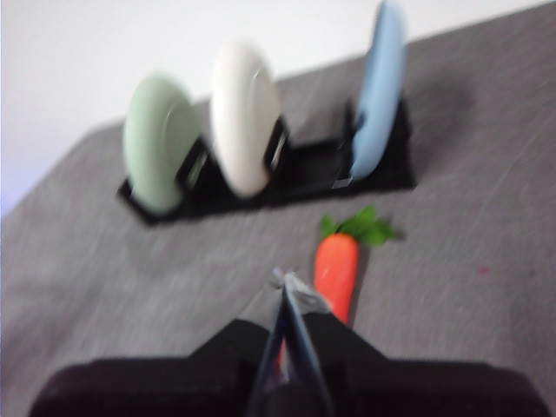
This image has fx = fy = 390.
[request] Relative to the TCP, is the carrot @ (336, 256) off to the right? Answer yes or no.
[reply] yes
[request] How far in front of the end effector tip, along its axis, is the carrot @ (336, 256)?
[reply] approximately 22.4 cm
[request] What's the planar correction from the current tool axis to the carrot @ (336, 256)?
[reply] right: 5.1 cm / down: 11.1 cm
